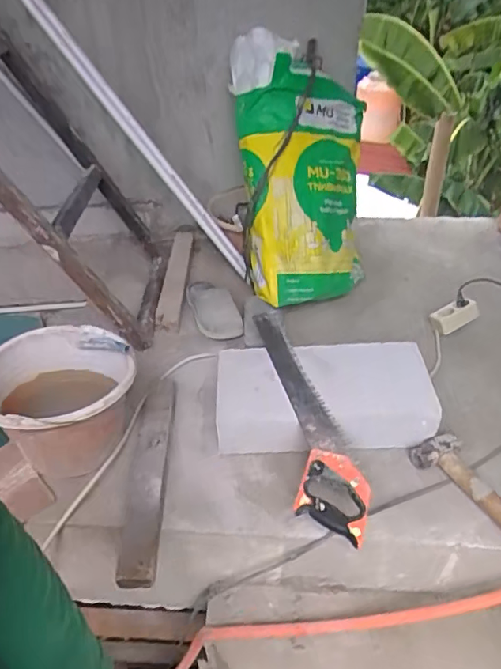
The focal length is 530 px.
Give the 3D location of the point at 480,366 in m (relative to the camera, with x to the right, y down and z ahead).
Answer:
(0.520, 0.072, 1.190)

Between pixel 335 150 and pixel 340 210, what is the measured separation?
0.470 ft

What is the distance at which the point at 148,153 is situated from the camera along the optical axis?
1.324 metres

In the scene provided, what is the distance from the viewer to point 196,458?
1037 millimetres

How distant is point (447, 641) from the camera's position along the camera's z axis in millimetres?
905

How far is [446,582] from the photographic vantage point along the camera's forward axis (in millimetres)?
939

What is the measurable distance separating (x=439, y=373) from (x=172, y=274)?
2.460 feet

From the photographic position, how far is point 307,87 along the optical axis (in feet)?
4.046

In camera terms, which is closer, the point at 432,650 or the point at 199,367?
the point at 432,650

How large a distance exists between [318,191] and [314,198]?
0.062ft

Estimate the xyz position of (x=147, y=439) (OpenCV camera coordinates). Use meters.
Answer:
(-0.201, 0.205, 1.030)

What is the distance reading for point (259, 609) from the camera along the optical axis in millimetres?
987

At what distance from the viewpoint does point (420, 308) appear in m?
1.294

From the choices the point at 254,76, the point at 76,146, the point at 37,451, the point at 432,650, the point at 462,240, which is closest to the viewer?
the point at 432,650

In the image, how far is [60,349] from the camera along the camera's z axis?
1061 millimetres

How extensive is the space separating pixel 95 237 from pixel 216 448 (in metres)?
0.969

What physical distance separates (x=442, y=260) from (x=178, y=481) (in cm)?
100.2

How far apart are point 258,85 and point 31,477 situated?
961 mm

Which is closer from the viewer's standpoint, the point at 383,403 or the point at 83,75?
the point at 383,403

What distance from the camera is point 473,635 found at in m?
0.907

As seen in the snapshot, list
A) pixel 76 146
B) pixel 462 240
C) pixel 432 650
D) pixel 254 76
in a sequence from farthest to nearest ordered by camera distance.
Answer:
pixel 462 240
pixel 76 146
pixel 254 76
pixel 432 650

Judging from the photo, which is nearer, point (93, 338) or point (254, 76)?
point (93, 338)

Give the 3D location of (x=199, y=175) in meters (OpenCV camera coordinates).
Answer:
(-0.156, -0.488, 1.618)
